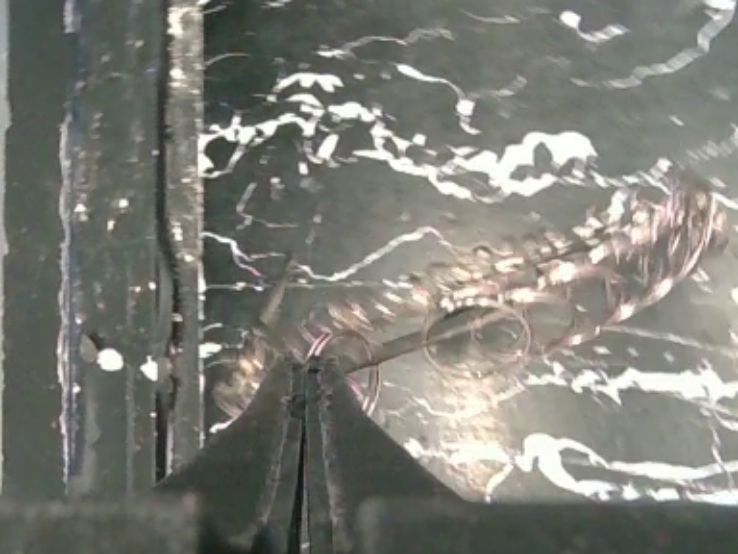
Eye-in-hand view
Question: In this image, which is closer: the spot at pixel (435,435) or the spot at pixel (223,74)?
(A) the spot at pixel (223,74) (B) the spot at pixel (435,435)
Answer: (B) the spot at pixel (435,435)

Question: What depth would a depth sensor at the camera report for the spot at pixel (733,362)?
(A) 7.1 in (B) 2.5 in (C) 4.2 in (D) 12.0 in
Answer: (D) 12.0 in

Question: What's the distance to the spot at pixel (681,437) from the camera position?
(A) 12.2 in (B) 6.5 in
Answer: (A) 12.2 in

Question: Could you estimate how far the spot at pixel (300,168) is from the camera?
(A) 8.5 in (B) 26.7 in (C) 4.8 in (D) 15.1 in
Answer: (D) 15.1 in

